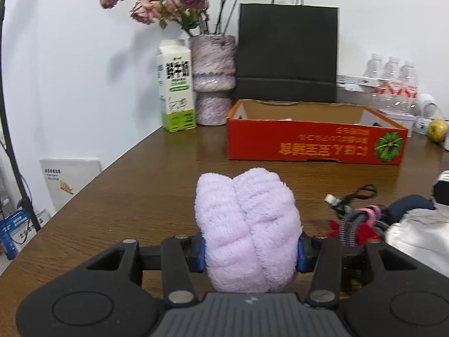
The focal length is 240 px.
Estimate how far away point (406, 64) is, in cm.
59.2
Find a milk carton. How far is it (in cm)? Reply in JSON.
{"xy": [173, 60], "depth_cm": 51.1}
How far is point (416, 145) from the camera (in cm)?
51.5
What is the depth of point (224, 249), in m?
0.107
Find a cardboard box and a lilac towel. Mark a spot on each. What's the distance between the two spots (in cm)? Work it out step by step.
Cardboard box: at (299, 131), depth: about 37.8 cm
Lilac towel: at (247, 216), depth: about 11.7 cm
Difference in the image plane: about 11.2 cm
Depth difference = 37.8 - 11.7 = 26.1 cm
Distance = sqrt(difference in the image plane^2 + depth difference^2) = sqrt(11.2^2 + 26.1^2) = 28.4 cm
